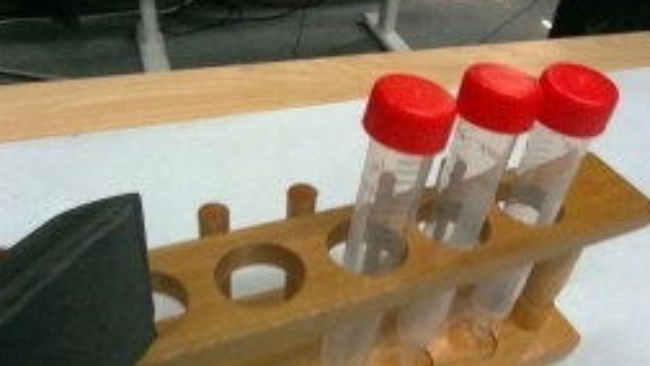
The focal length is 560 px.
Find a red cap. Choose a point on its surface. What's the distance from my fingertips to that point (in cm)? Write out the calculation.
Where the fingertips would meet: at (413, 233), depth ~ 11.4 cm
Red cap: at (408, 114), depth ~ 12.5 cm
Forward = object depth - fingertip depth = 12.5 - 11.4 = 1.1 cm
Right of the fingertips ~ 0.0 cm
Down from the fingertips ~ -2.6 cm
Total distance = sqrt(forward**2 + right**2 + down**2) = sqrt(1.1**2 + 0.0**2 + (-2.6)**2) = 2.8 cm
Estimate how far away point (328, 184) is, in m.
0.310
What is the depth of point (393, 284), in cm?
14.7
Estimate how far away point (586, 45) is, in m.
0.560
